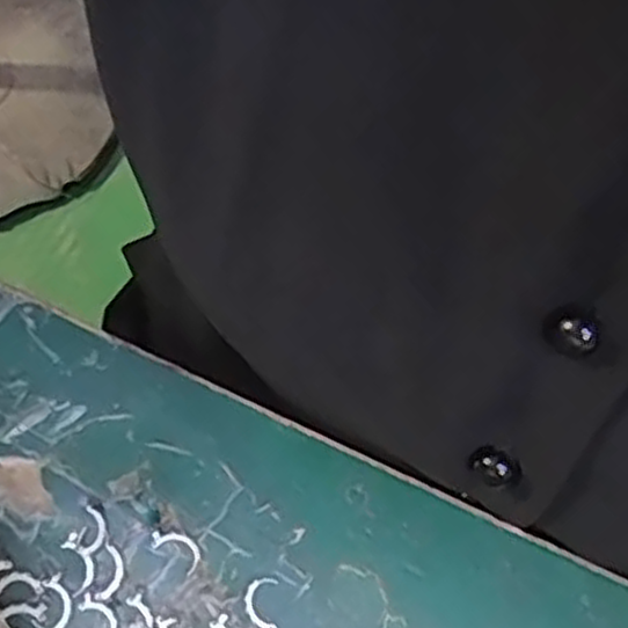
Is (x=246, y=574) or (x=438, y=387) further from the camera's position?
(x=246, y=574)

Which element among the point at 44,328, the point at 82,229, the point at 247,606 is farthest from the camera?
the point at 82,229

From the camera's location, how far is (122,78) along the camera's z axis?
8.48 inches

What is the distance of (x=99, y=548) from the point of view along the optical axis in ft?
0.722

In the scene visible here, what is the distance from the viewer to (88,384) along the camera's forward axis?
0.786ft

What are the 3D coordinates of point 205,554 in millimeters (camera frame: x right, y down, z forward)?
(-29, 64, 223)

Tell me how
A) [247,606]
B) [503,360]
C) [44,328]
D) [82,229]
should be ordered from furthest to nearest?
[82,229] → [44,328] → [247,606] → [503,360]

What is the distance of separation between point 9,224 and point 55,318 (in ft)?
2.790

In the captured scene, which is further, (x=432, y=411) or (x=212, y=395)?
(x=212, y=395)

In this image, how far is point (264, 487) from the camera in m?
0.231

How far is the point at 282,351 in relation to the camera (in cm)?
23.0

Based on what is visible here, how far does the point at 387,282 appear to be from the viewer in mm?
194

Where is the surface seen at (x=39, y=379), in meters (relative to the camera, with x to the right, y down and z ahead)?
(-0.078, 0.019, 0.240)

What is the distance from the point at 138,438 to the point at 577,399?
11.8 cm

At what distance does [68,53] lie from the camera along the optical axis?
110.6cm

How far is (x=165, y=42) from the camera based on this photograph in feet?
0.662

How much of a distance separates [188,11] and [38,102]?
3.108 ft

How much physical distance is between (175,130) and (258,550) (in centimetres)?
11.1

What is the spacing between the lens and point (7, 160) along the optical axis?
1.039m

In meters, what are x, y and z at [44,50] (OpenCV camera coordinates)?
(-0.340, -0.332, 1.088)

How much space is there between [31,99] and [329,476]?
0.959m

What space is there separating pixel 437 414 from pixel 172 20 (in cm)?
11.0

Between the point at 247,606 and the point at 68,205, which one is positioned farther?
the point at 68,205
